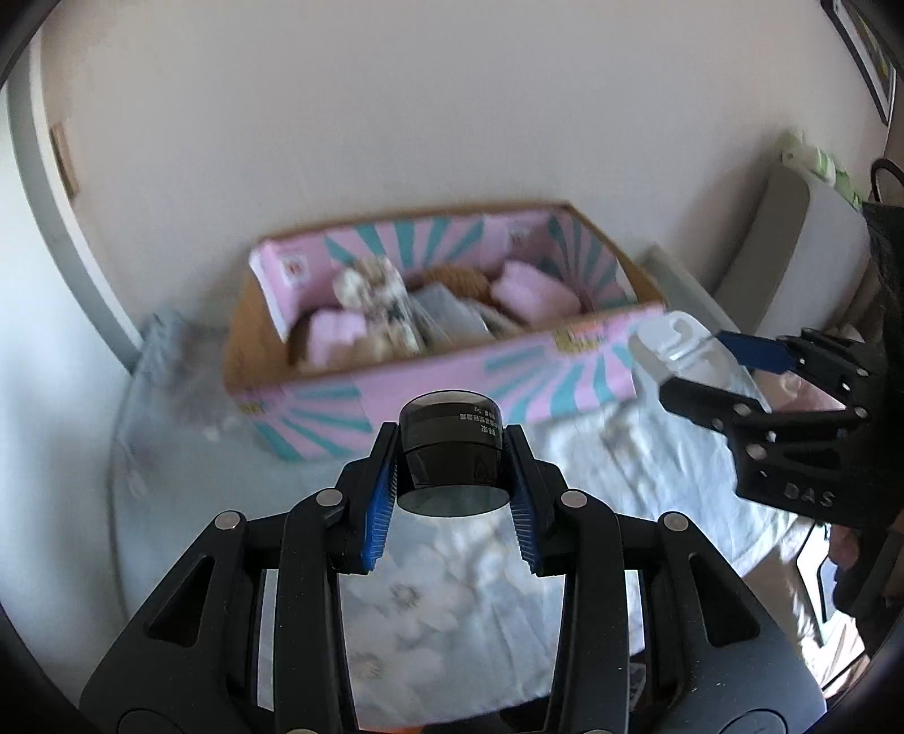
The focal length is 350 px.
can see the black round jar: Yes.
